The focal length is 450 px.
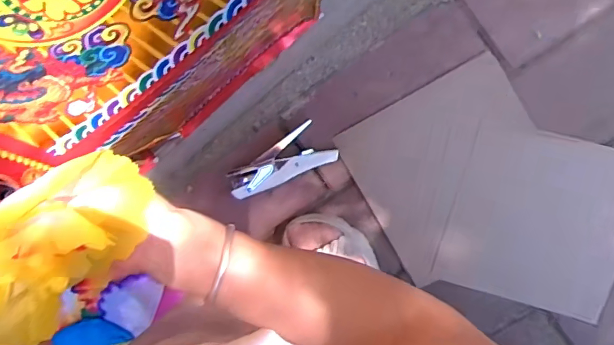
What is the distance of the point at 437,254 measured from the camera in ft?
2.246

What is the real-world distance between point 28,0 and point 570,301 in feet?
2.461

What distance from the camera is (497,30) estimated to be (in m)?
0.645

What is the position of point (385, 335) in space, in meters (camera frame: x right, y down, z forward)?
(0.054, 0.114, 0.325)

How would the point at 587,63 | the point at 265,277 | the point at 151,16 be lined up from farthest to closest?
1. the point at 587,63
2. the point at 265,277
3. the point at 151,16

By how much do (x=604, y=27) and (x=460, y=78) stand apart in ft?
0.614

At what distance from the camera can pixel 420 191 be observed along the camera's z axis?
67.9 centimetres

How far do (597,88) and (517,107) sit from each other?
102 millimetres

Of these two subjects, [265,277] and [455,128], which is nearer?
[265,277]

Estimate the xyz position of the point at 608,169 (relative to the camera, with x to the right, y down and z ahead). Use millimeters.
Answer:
(408, -5, 659)

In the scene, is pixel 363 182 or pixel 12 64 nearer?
pixel 12 64

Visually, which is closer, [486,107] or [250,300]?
[250,300]

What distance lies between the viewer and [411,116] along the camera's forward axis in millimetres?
670

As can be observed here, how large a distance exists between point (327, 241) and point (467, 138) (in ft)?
0.810

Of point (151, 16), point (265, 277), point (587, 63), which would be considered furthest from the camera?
point (587, 63)

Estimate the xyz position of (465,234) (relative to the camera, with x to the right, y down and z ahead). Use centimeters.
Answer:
(22.7, 9.0, 68.1)

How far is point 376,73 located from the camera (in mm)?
668

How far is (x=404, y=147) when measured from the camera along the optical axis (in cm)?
67.4

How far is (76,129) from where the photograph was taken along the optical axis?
309mm

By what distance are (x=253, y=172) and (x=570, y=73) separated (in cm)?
45.6

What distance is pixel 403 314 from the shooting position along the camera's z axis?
0.326m

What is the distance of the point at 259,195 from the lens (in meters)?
0.690

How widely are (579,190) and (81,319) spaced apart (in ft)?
2.559
